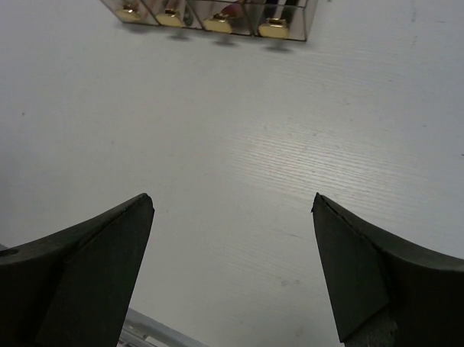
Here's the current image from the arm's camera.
**Euclidean distance, fingertips → the containers at (206, 11) (mm)? No need to be exact.**
348

